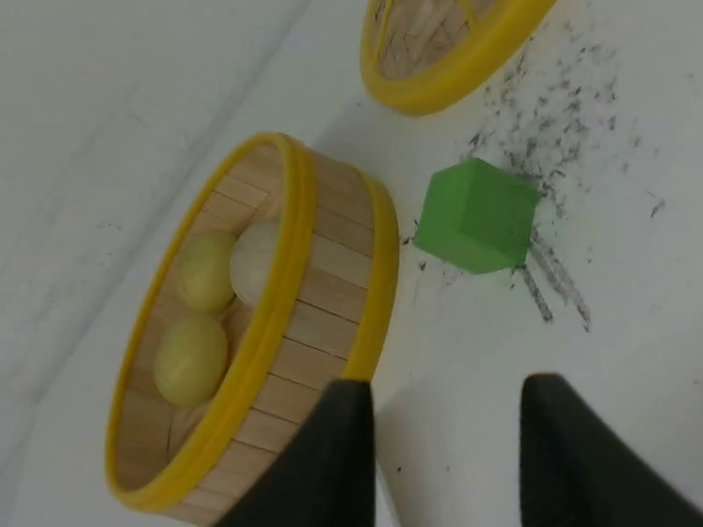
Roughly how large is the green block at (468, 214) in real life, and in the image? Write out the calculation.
Physical size: about 4.5 cm
Endpoints: (425, 203), (530, 230)
Size in the image = sqrt((530 - 425)^2 + (230 - 203)^2) = 108 px
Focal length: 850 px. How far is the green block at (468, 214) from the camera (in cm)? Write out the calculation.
Depth = focal length * physical size / size in the image = 850 * 4.5 / 108 = 35.4 cm
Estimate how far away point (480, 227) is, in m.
0.334
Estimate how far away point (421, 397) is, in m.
0.367
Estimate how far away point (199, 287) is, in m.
0.532
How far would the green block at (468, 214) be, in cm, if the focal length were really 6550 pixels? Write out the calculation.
Depth = focal length * physical size / size in the image = 6550 * 4.5 / 108 = 272.9 cm
